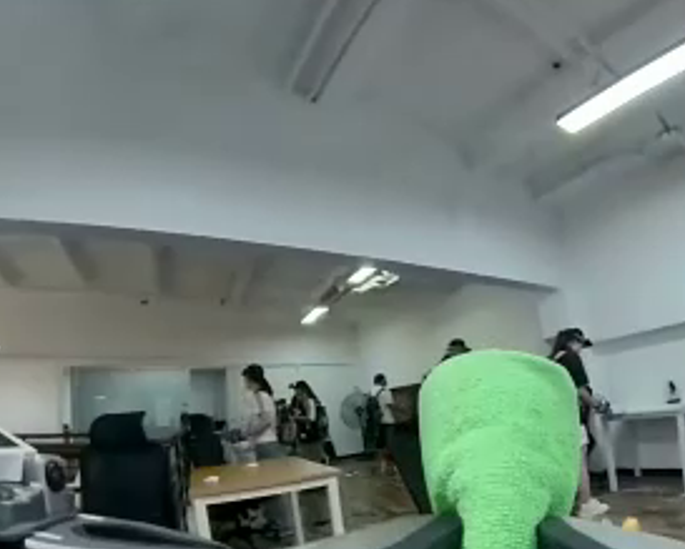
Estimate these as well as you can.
### does the spot at pixel x=151, y=382 sit further than 4 metres away from the lens
(Y/N)
Y

### How far from the camera would you say the spot at pixel x=425, y=314 is?
About 5.57 metres

### Which one is farther, camera-wise: the spot at pixel x=666, y=309 or the spot at pixel x=588, y=154?
The spot at pixel x=588, y=154

### Quick one: depth of the spot at pixel x=287, y=58?
About 2.74 metres

### distance camera the spot at pixel x=337, y=194
About 2.77 metres

### quick q: the spot at pixel x=209, y=241 under 5 metres from the cam? (Y/N)
Y

### How far apart are the spot at pixel x=666, y=309 and the spot at pixel x=151, y=382 in real space, point to point?
About 6.84 metres

